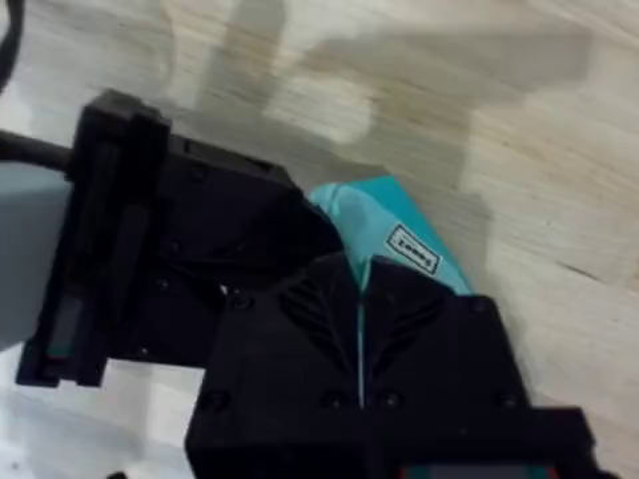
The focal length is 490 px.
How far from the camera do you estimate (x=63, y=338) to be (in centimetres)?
17.2

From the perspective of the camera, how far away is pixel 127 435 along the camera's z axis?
0.37 meters

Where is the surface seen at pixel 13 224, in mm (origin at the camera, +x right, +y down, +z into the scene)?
(-80, -4, 135)

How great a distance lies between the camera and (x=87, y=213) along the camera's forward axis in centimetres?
16.0

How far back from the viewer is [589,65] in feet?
0.91

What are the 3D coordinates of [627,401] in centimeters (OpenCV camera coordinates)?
(21.3, 11.2, 32.3)

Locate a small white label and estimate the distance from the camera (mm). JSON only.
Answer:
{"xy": [412, 249], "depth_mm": 251}

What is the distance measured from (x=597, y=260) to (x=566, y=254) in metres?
0.02

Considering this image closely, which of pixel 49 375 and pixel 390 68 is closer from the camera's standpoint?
pixel 49 375

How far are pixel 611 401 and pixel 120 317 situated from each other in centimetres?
32.1

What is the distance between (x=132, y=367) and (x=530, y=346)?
27.8cm

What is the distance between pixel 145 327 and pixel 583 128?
26.5 cm

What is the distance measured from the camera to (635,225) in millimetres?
295

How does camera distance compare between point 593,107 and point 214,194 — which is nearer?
point 214,194

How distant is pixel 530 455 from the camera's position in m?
0.10

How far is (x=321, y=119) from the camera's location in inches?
11.88

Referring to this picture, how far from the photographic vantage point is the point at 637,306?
0.31 metres

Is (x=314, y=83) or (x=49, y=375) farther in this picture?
(x=314, y=83)
